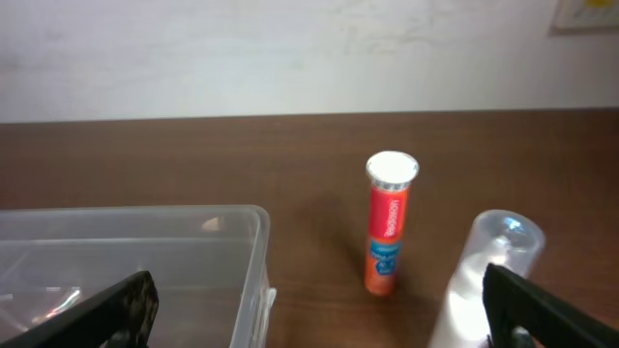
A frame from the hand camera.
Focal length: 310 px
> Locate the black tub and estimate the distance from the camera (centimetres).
I don't see a black tub.
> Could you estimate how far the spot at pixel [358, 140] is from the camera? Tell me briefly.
Its depth is about 52.0 centimeters.
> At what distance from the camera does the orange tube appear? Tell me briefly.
The depth is 23.9 centimeters.
